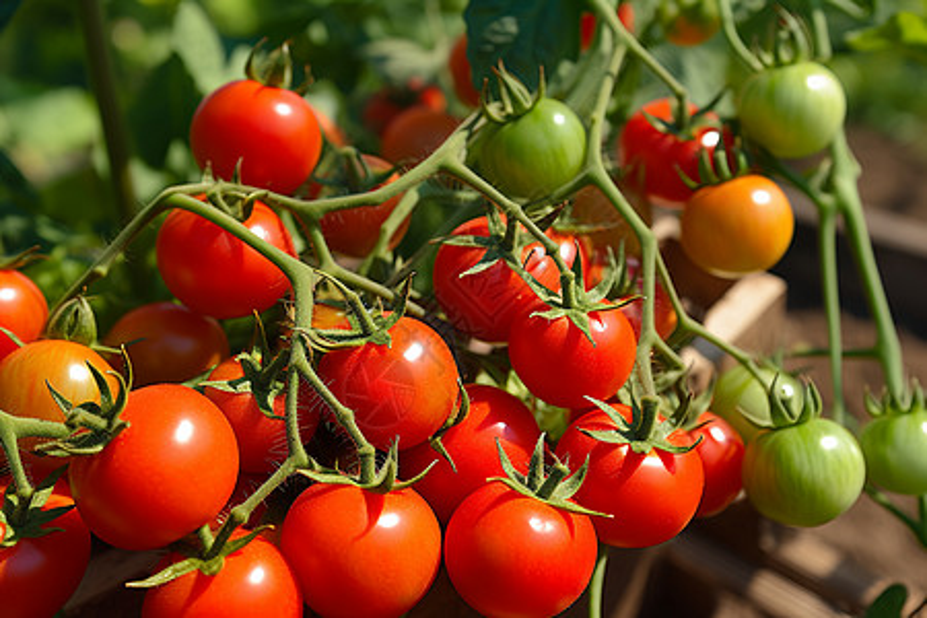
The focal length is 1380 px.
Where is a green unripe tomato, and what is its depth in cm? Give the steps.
Pixel: (804, 472)
Edge pixels: (744, 483), (864, 462)
Size in pixels = sqrt((864 - 744)^2 + (483 - 462)^2) = 122 px
Real size: about 3.0 cm
Distance from the camera = focal length * real size / size in pixels = 1380 * 3.0 / 122 = 33.9 cm
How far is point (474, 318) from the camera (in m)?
0.314
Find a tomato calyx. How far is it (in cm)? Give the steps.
Pixel: (544, 478)
Edge pixels: (499, 458), (610, 516)
Size in pixels = sqrt((610 - 499)^2 + (516 - 458)^2) = 125 px
Real size: about 2.6 cm
Distance from the camera = focal length * real size / size in pixels = 1380 * 2.6 / 125 = 28.7 cm
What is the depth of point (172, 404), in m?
0.273
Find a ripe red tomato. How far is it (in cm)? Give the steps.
Pixel: (157, 470)
Edge pixels: (95, 534), (217, 408)
Size in pixels = sqrt((217 - 95)^2 + (534 - 408)^2) = 175 px
Real size: about 3.4 cm
Distance from the camera = focal length * real size / size in pixels = 1380 * 3.4 / 175 = 26.8 cm
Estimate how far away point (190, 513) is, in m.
0.270
